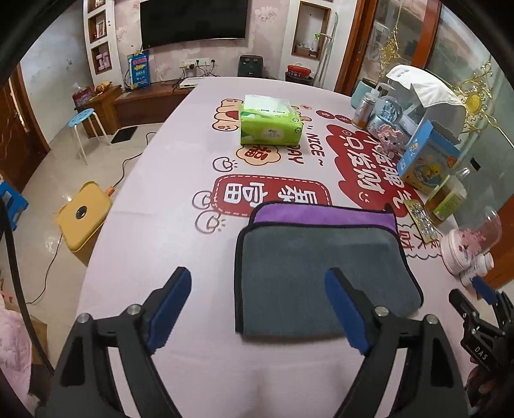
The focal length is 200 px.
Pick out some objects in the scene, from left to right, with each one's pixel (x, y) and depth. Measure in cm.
1. green tissue pack: [264, 120], 37.1 cm
2. gray cloth: [282, 269], 25.3 cm
3. purple cloth: [305, 214], 31.7 cm
4. metal can: [362, 113], 49.8 cm

